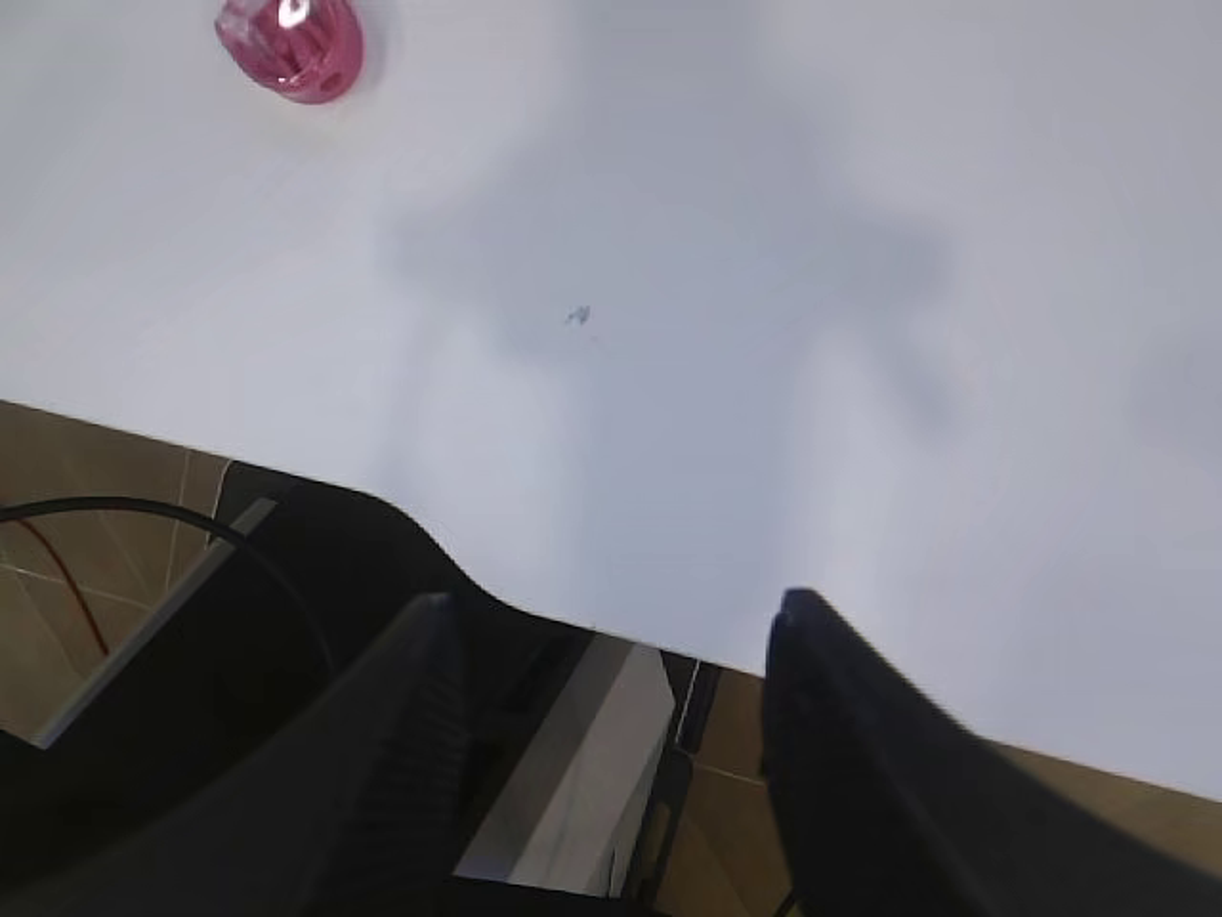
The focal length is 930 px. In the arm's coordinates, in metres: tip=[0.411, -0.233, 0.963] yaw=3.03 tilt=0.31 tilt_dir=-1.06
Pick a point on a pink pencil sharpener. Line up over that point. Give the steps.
Pink pencil sharpener: pixel (298, 48)
Where the gripper would land: (698, 407)
Error right in the picture ≈ -0.119 m
Error up in the picture ≈ 0.106 m
Picture right, in the arm's axes = (cos(yaw), sin(yaw)) = (cos(3.03), sin(3.03)) = (-0.994, 0.111)
Picture up, in the arm's axes = (-sin(yaw), cos(yaw)) = (-0.111, -0.994)
Move = error right × picture right + error up × picture up = -0.119 × (-0.994, 0.111) + 0.106 × (-0.111, -0.994) = (0.107, -0.119) m
Goal = tip + move = (0.411, -0.233) + (0.107, -0.119) = (0.518, -0.352) m
Length of the move = √(0.107² + (-0.119)²) = 0.160 m
Already lined up (within 0.02 m)? 0.160 ≥ 0.02, so no
